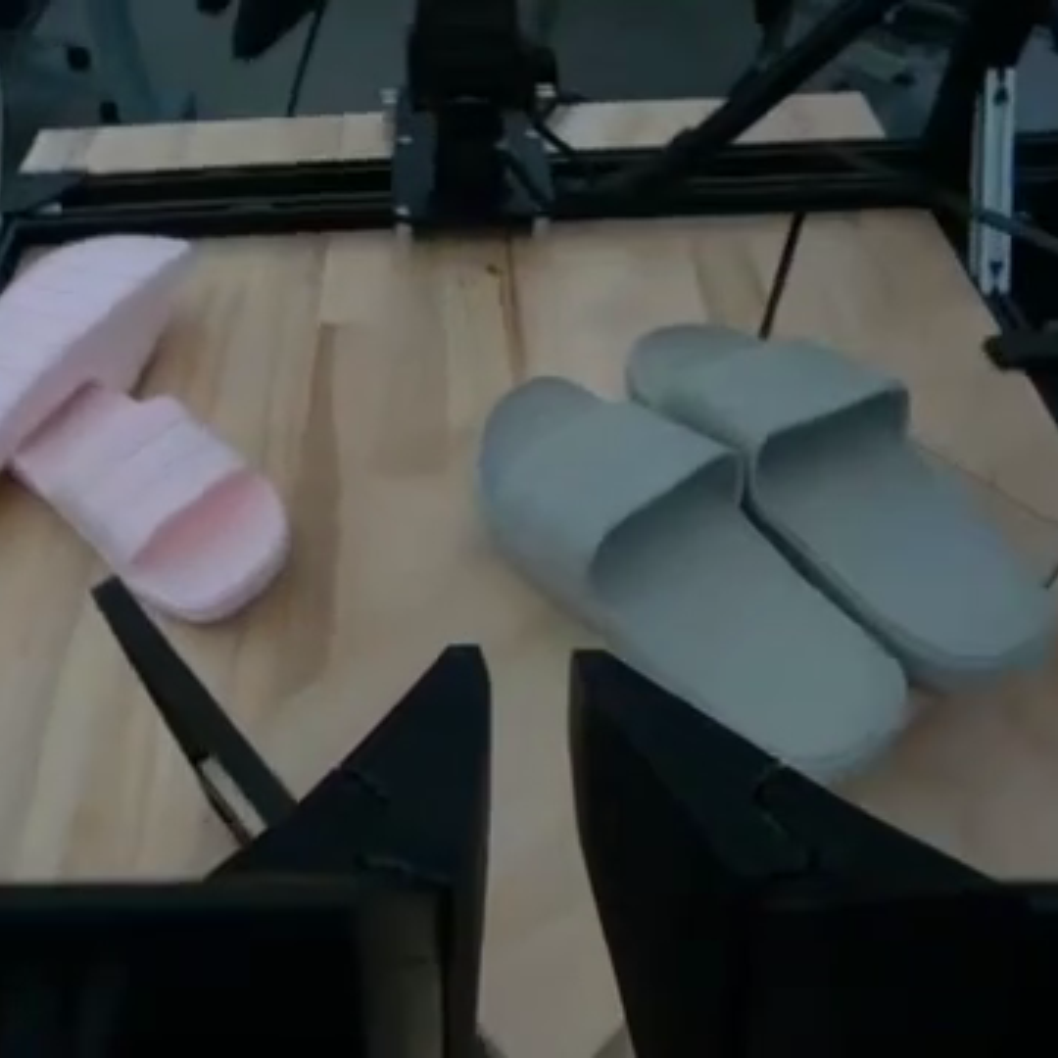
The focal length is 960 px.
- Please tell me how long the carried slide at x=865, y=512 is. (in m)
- About 0.241 m.
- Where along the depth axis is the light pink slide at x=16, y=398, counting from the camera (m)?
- About 0.572 m.
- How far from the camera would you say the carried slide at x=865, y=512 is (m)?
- About 0.463 m.
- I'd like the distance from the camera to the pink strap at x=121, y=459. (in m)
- About 0.541 m.
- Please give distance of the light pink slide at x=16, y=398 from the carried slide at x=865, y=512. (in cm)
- About 48.2 cm.
